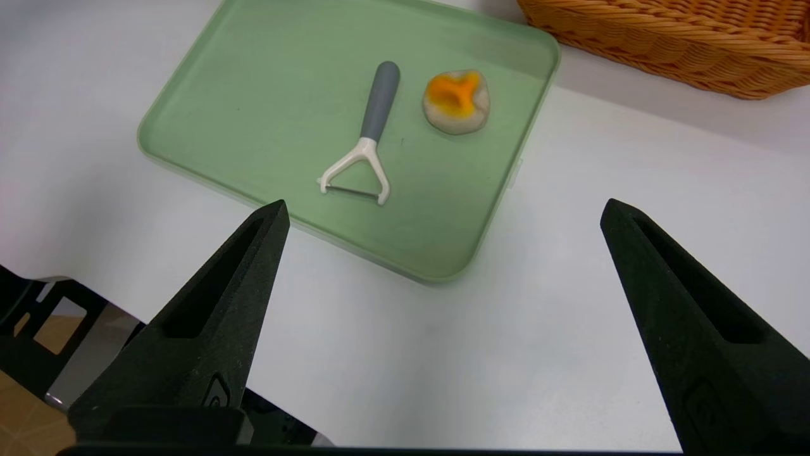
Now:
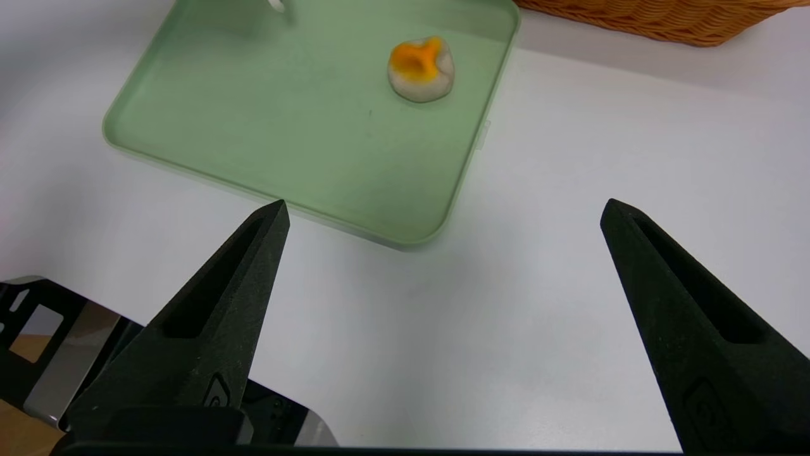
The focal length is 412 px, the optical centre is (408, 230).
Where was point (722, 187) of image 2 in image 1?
[757, 248]
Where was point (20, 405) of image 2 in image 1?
[41, 395]
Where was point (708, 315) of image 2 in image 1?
on the gripper
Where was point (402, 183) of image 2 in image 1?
[430, 216]
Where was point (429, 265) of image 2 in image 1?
[452, 303]
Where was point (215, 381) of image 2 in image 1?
on the gripper
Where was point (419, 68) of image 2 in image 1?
[455, 102]
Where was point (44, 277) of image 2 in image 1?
[70, 278]
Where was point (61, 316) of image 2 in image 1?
[84, 311]
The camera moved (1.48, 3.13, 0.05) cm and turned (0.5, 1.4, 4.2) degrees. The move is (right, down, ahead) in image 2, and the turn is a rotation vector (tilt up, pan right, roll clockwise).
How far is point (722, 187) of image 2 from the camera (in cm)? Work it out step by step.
Match in image 1: (757, 248)
Lens distortion: small
Without the rotation = (757, 248) rotated by (-0.5, -1.4, -4.2) degrees = (741, 226)
Parallax in y = 226 − 187 = 39 px
Pixels from centre = 226 − 230 = -4 px
Depth = (focal length × move down − pixels from centre × move ahead) ÷ parallax = (412 × 3.13 − (-4) × 0.05) ÷ 39 = (1289.56 − (-0.2)) ÷ 39 = 1289.76 ÷ 39 = 33.1 cm
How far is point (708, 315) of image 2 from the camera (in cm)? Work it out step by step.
Match in image 1: it moves with the camera, so can't triangulate
Depth ≈ 8.2 cm
